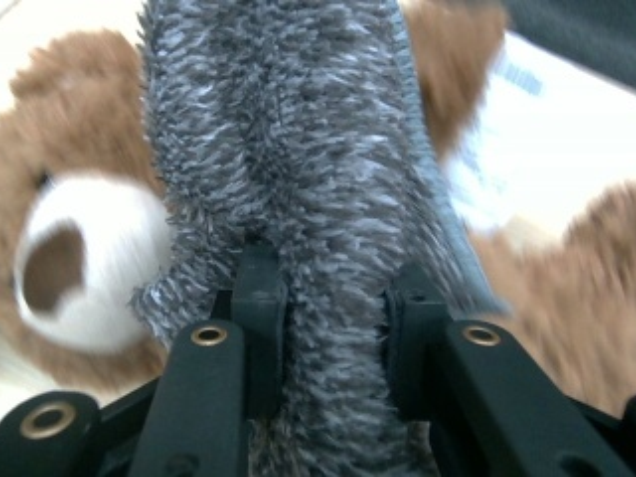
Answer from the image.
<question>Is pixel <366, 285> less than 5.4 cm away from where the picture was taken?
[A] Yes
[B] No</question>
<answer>B</answer>
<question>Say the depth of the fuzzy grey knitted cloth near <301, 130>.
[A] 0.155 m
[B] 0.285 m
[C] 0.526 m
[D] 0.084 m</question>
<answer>D</answer>
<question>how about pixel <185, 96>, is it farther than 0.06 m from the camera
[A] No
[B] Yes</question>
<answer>B</answer>
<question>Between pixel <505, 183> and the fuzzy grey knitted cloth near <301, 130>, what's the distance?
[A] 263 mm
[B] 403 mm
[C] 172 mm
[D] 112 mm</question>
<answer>A</answer>
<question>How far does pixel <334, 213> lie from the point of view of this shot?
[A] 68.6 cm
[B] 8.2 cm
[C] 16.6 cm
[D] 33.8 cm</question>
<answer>B</answer>
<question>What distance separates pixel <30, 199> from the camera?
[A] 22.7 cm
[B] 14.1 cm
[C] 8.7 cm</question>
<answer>B</answer>
